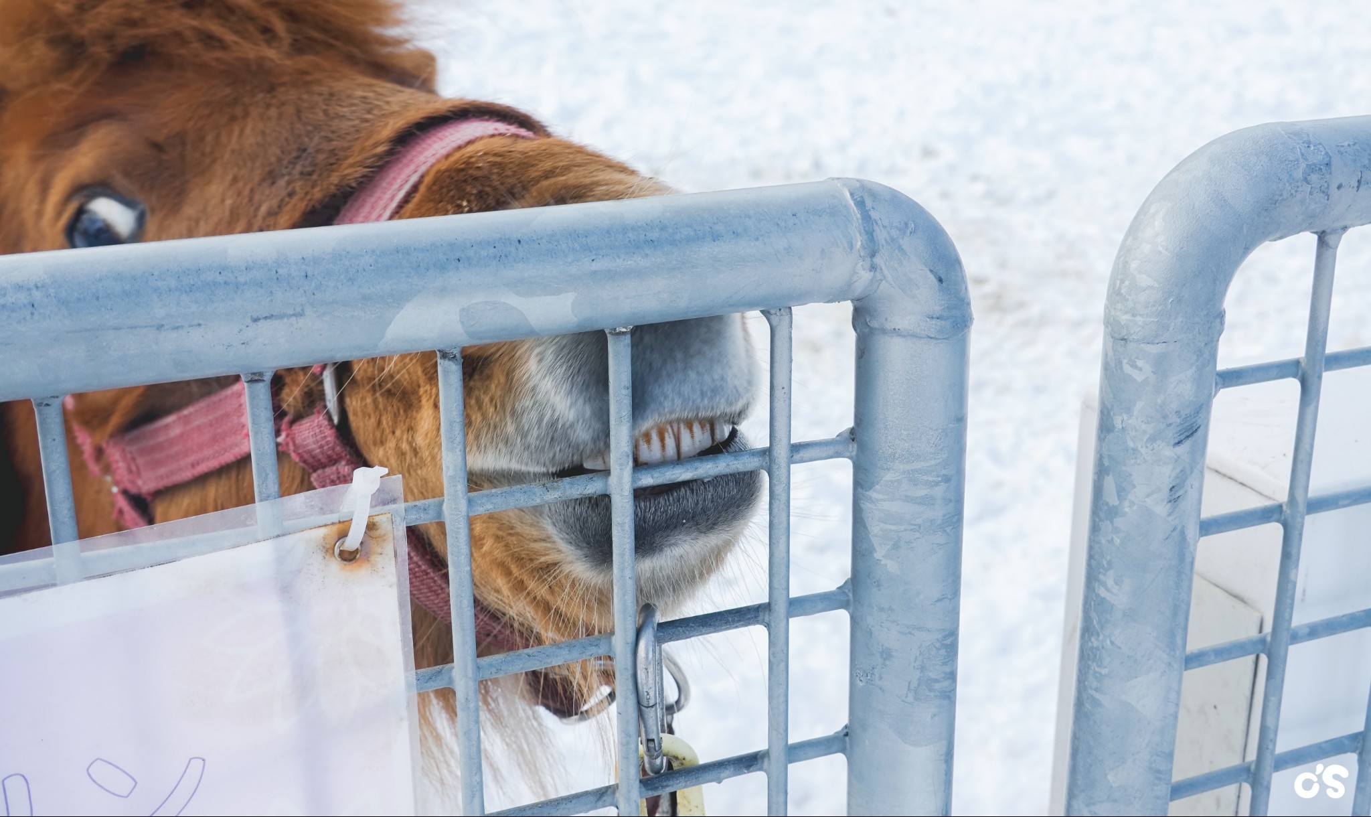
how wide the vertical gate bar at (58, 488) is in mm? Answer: Approx. 11 millimetres
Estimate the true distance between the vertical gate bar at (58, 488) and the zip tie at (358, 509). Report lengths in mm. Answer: Approx. 121 millimetres
